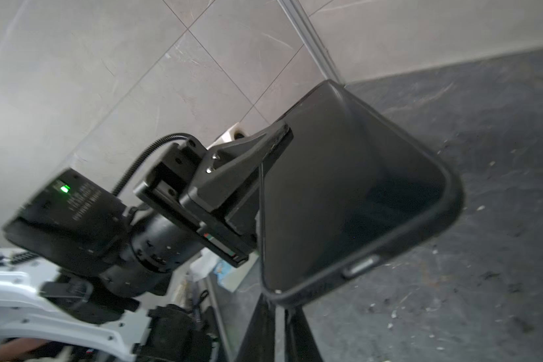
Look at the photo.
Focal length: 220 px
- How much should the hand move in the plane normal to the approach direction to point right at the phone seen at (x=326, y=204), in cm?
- 1.7 cm to the right, then 3.9 cm up
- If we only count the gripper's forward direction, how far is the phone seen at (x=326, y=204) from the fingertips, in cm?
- ~1.1 cm
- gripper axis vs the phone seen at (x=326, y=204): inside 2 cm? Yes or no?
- No
